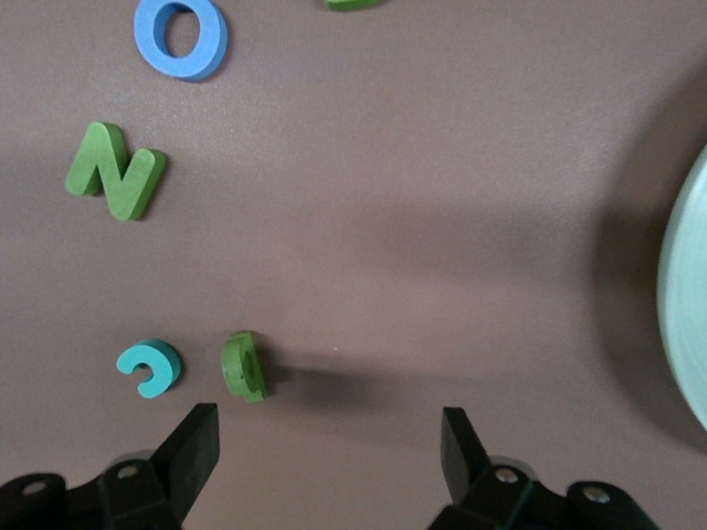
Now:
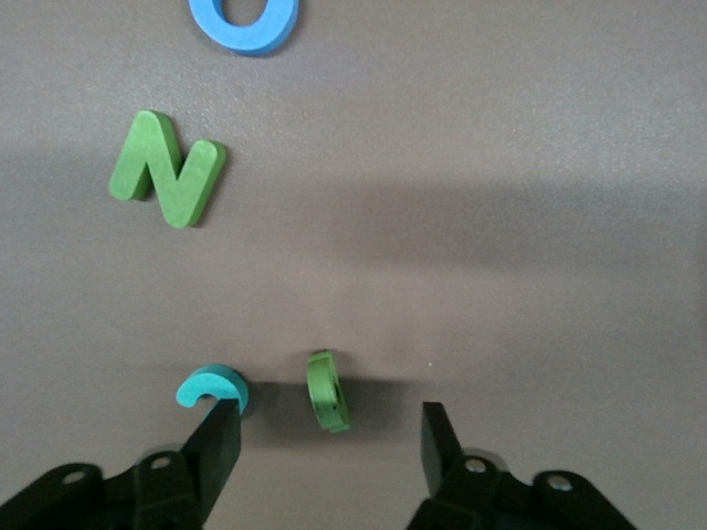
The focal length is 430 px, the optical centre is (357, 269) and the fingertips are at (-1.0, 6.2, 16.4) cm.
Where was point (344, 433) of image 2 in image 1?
[262, 404]
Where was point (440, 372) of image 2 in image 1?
[358, 358]
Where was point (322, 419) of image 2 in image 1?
[231, 386]
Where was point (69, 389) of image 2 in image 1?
[26, 354]
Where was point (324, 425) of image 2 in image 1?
[234, 392]
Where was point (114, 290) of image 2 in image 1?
[68, 271]
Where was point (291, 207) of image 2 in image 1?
[222, 208]
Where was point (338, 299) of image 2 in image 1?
[259, 288]
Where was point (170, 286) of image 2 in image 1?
[116, 269]
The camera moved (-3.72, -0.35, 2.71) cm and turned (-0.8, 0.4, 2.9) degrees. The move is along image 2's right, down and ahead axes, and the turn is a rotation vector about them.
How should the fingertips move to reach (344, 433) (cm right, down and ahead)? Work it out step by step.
Match in image 1: (262, 404)
Lens distortion: small
With the camera's turn undone = (262, 404) rotated by (0.8, -0.4, -2.9) degrees = (266, 402)
Parallax in x = 266 - 344 = -78 px
Pixels from centre = 266 - 357 = -91 px
Depth = (focal length * move right - pixels from centre * move ahead) / parallax = (430 * (-3.72) - (-91) * 2.71) / (-78) = (-1599.6 - (-246.61)) / (-78) = -1352.99 / (-78) = 17.3 cm
Right of the camera = (x - centre x) * depth / focal length = (344 - 357) * 17.3 / 430 = -0.5 cm
Down from the camera = (y - centre y) * depth / focal length = (433 - 269) * 17.3 / 430 = 6.6 cm
From the fingertips = (right, down, depth) - fingertips = (-0.5, 6.6, 17.3) - (-1.0, 6.2, 16.4) = (0.5, 0.4, 0.9) cm
Between the fingers? maybe
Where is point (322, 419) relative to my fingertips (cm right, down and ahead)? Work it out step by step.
Match in image 1: (231, 386)
Lens distortion: small
With the camera's turn undone = (231, 386) rotated by (0.8, -0.4, -2.9) degrees = (234, 386)
Parallax in x = 234 - 322 = -88 px
Pixels from centre = 234 - 357 = -123 px
Depth = (focal length * move right - pixels from centre * move ahead) / parallax = (430 * (-3.72) - (-123) * 2.71) / (-88) = (-1599.6 - (-333.33)) / (-88) = -1266.27 / (-88) = 14.4 cm
Right of the camera = (x - centre x) * depth / focal length = (322 - 357) * 14.4 / 430 = -1.2 cm
Down from the camera = (y - centre y) * depth / focal length = (419 - 269) * 14.4 / 430 = 5.0 cm
From the fingertips = (right, down, depth) - fingertips = (-1.2, 5.0, 14.4) - (-1.0, 6.2, 16.4) = (-0.2, -1.2, -2.0) cm
Between the fingers? maybe
